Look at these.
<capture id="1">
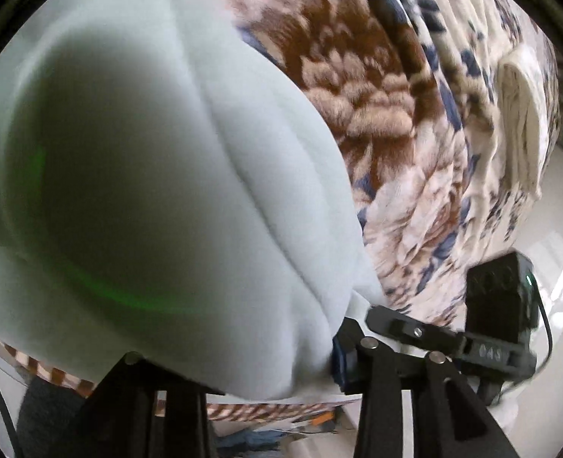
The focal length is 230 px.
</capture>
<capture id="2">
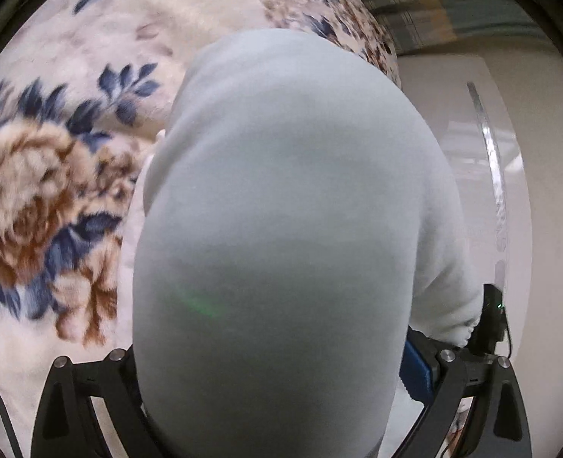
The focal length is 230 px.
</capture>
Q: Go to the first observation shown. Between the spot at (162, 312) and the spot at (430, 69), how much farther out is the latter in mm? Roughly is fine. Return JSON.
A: {"result_mm": 70}
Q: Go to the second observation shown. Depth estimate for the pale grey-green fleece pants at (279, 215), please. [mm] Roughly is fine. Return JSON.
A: {"result_mm": 50}
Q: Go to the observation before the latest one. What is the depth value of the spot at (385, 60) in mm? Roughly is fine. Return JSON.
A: {"result_mm": 132}
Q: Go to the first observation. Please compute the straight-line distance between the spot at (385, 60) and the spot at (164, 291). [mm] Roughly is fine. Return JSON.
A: {"result_mm": 204}
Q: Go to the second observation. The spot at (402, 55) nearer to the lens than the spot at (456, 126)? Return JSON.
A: {"result": false}
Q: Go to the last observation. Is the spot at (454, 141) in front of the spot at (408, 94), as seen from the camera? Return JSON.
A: {"result": true}
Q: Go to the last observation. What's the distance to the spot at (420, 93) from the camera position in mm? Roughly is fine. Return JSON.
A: {"result_mm": 698}
